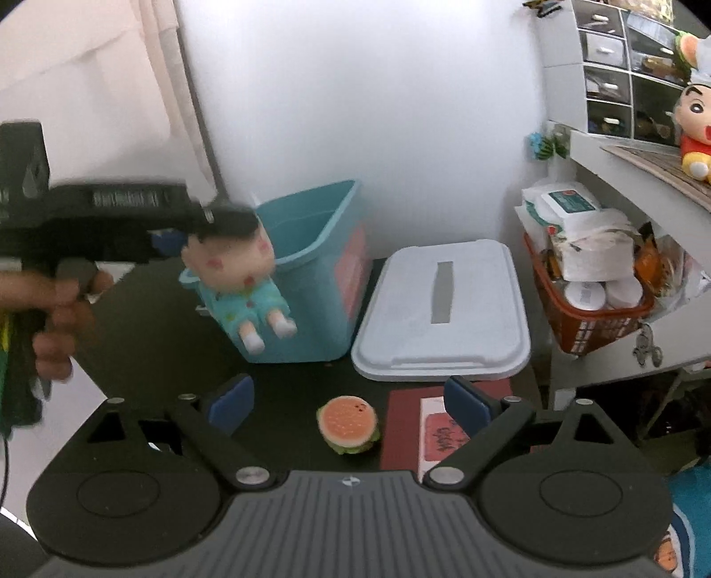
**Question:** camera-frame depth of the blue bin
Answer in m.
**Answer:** 0.364m

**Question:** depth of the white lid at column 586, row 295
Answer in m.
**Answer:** 0.300m

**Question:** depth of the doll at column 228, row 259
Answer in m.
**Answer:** 0.205m

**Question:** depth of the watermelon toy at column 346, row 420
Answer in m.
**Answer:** 0.289m

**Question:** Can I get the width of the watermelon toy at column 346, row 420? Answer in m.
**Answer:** 0.053m

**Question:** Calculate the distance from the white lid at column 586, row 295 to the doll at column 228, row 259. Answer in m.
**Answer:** 0.356m

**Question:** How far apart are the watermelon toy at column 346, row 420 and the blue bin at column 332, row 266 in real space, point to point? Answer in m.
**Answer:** 0.166m

